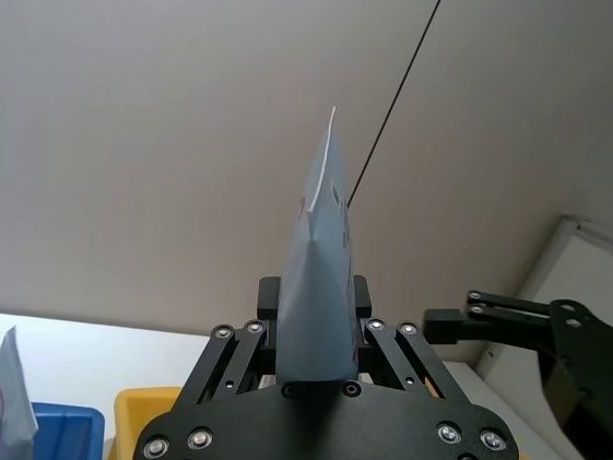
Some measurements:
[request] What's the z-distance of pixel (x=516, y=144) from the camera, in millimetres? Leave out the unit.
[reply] 651
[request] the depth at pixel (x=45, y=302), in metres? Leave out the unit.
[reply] 0.531
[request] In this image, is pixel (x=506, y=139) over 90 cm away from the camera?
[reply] no
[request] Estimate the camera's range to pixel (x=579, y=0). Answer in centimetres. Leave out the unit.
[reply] 57.5
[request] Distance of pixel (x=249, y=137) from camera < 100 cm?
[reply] yes
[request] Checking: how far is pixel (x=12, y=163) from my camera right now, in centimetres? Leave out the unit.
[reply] 44.8
